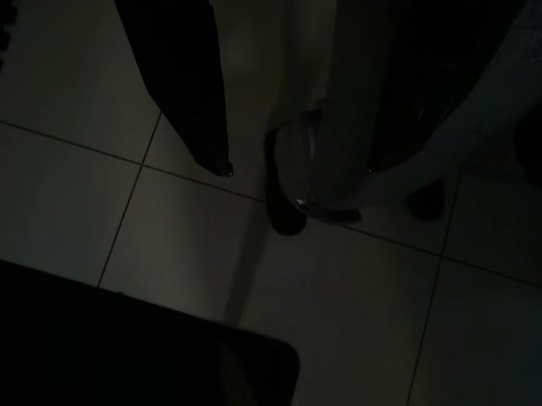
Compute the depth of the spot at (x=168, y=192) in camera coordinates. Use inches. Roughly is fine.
25
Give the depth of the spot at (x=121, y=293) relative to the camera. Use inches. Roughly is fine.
24
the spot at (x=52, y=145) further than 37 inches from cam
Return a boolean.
false
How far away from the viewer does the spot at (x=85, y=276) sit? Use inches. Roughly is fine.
24
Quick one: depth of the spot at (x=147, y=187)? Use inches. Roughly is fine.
25
